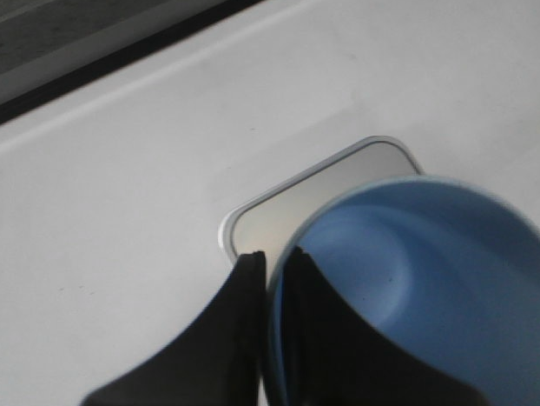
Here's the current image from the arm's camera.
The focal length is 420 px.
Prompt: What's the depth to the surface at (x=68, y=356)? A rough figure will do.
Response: 29 cm.

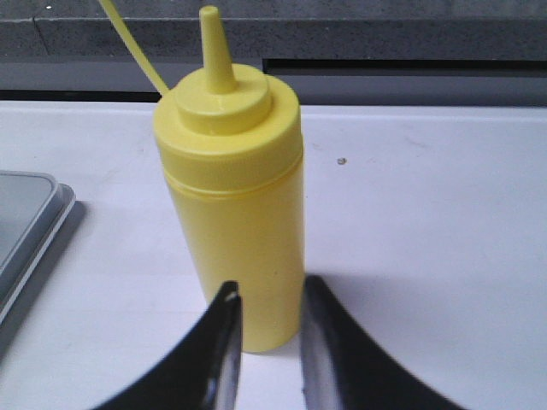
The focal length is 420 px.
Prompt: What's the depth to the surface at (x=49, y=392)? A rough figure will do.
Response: 26 cm.

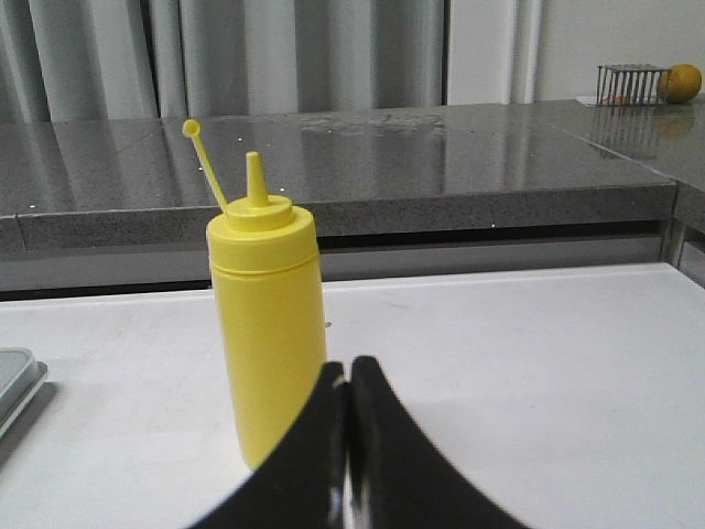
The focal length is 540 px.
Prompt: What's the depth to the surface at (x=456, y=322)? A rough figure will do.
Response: 51 cm.

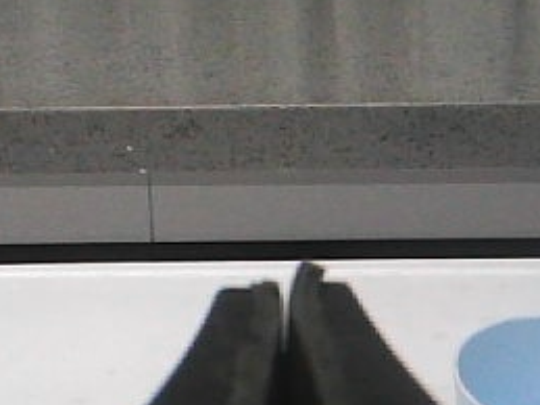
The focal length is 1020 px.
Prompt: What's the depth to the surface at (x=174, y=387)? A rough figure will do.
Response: 9 cm.

